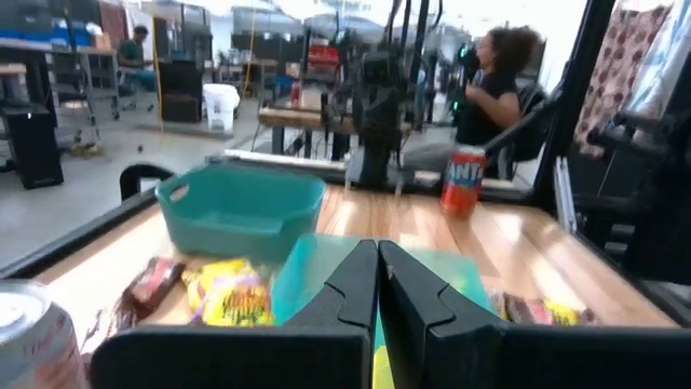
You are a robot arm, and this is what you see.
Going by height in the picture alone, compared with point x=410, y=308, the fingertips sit higher.
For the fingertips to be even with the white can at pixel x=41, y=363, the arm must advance 36 millimetres.
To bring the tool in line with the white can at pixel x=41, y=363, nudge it left.
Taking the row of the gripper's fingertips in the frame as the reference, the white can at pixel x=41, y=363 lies below it.
